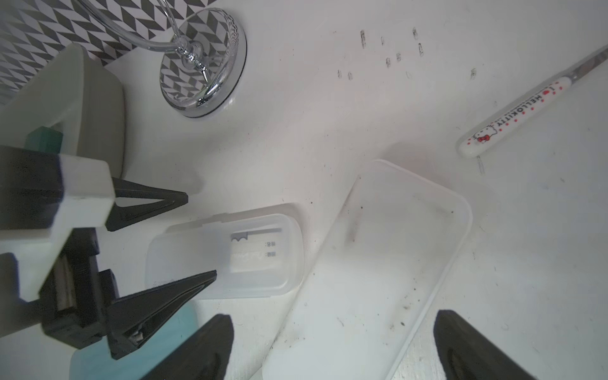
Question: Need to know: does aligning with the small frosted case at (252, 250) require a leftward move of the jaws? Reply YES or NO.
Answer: YES

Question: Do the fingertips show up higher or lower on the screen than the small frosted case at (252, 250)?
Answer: lower

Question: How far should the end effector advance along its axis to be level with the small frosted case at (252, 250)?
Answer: approx. 124 millimeters

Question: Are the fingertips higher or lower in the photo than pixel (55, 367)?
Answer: higher

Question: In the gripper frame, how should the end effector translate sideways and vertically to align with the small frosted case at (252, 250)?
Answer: left: 73 millimeters, down: 69 millimeters

